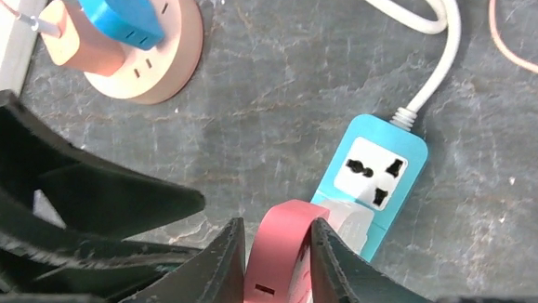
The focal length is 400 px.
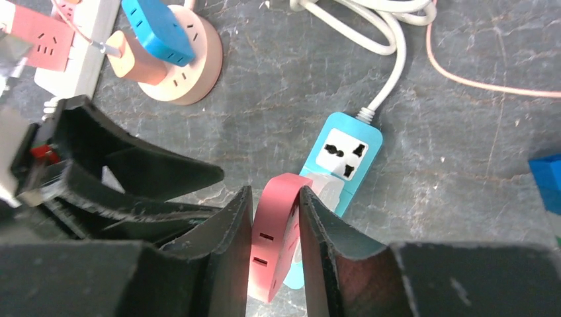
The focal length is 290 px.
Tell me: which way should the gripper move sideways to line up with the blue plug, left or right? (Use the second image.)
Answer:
Left.
